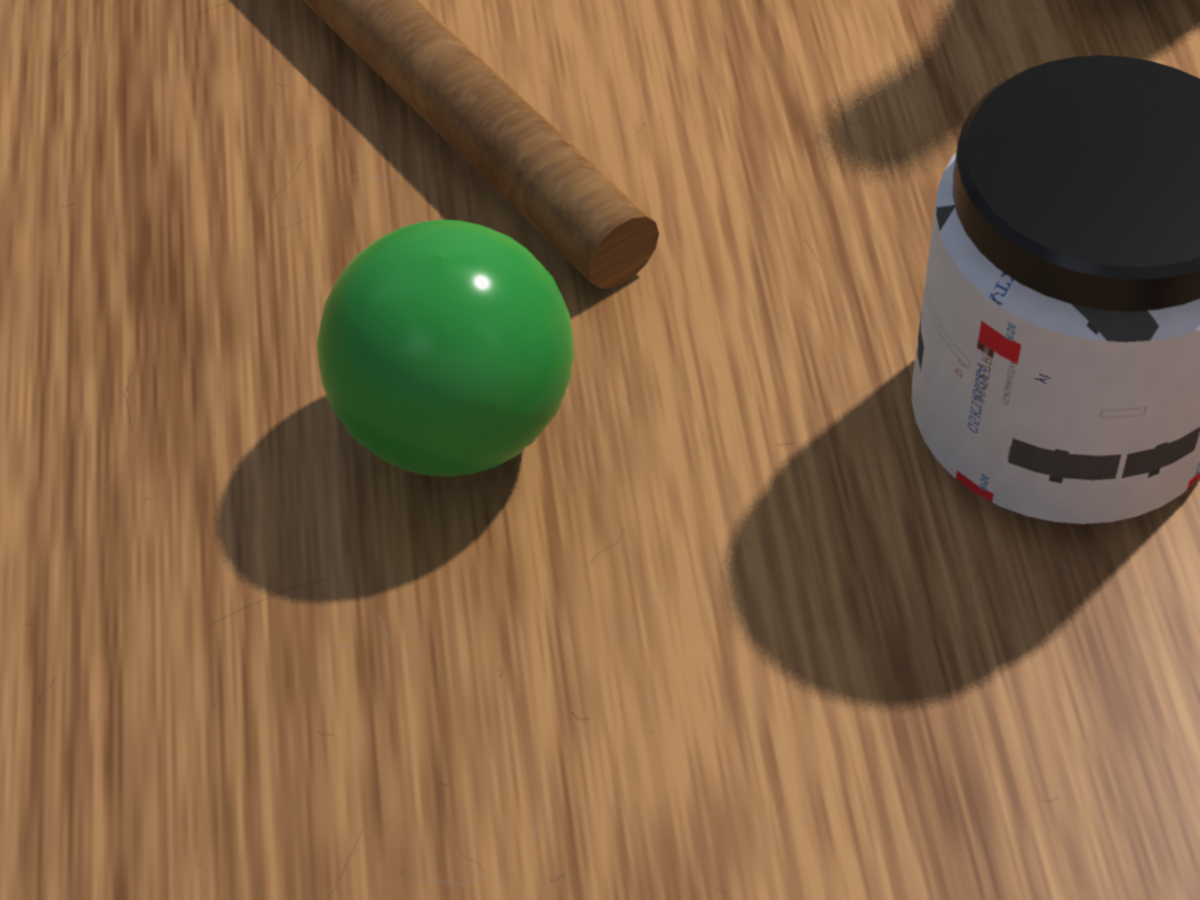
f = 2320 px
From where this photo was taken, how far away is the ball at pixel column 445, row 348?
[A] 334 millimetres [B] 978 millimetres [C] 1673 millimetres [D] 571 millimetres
D
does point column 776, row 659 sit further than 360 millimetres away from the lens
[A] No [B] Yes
B
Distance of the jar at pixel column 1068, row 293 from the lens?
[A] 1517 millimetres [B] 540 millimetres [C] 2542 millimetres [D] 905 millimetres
B
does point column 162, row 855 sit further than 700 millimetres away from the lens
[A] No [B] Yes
A
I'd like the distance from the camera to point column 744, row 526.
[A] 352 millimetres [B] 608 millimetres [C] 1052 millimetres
B
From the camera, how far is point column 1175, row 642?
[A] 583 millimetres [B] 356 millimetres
A
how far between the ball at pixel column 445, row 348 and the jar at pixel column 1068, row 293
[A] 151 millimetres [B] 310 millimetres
A
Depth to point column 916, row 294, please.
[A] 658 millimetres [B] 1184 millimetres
A
